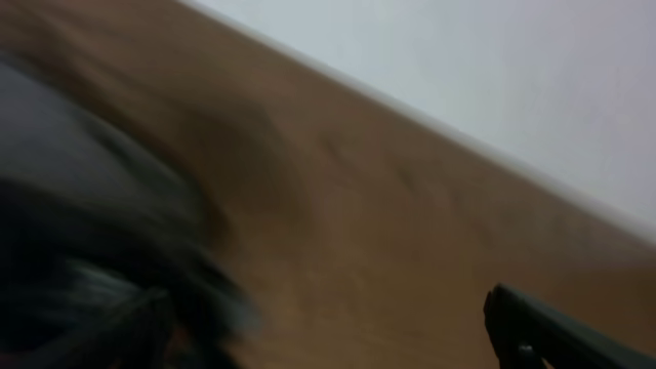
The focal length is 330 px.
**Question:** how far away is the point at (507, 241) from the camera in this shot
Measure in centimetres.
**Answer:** Around 49.9 centimetres

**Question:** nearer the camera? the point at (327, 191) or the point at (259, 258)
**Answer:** The point at (259, 258)

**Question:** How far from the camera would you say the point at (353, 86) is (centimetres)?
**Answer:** Around 43.6 centimetres

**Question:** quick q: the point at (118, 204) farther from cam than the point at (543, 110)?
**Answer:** Nope

